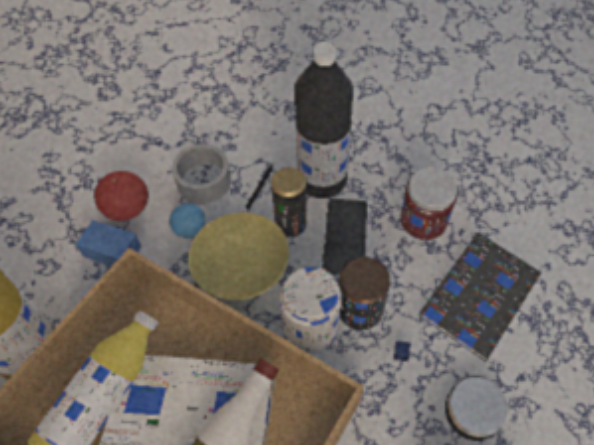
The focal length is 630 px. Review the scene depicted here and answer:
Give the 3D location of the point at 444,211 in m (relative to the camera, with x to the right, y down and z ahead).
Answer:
(0.233, -0.017, 0.978)

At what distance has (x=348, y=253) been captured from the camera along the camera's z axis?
1040 mm

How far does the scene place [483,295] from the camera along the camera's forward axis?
989 mm

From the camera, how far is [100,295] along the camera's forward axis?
96.4 cm

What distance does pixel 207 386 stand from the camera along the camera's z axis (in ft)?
2.918

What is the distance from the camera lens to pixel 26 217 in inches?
43.38

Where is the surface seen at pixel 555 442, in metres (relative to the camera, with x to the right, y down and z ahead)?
(0.371, 0.315, 0.885)

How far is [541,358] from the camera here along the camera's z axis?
37.25 inches

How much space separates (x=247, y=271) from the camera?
1035 mm

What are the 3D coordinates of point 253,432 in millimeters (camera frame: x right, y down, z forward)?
(-52, 271, 856)

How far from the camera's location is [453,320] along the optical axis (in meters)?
0.969

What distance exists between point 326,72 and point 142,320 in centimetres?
41.3

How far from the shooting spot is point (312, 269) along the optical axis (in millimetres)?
897
